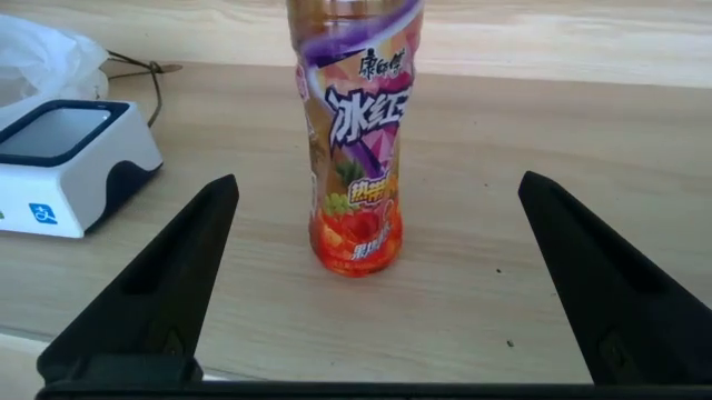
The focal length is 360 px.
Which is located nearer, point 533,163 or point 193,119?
point 533,163

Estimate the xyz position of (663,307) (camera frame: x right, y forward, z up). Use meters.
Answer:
(0.062, 0.071, -0.021)

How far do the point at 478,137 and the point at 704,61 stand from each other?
13.90 inches

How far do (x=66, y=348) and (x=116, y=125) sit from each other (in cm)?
29.1

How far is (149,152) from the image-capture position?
1.115 ft

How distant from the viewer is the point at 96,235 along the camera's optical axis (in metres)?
0.293

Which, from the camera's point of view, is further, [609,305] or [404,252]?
[404,252]

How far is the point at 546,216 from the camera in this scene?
0.106 meters

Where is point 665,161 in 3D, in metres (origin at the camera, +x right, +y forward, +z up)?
(0.311, 0.354, 0.040)

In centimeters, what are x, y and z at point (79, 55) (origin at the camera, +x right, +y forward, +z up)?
(-35.7, 47.5, 19.4)

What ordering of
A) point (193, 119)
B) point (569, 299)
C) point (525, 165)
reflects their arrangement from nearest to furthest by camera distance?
point (569, 299) < point (525, 165) < point (193, 119)

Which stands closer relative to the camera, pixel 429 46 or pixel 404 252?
pixel 404 252

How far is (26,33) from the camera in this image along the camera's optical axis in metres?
0.503

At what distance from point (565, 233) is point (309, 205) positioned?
0.238 meters

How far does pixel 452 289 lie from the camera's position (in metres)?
0.240

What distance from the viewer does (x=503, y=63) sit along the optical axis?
20.94 inches

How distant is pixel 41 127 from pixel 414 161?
0.329 meters

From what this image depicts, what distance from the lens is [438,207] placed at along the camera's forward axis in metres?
0.306

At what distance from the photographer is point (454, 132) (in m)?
0.408

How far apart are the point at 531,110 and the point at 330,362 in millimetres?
394

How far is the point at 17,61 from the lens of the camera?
1.681 ft

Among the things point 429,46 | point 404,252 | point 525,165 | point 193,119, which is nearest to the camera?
point 404,252

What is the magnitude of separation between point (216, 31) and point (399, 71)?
1.895 feet
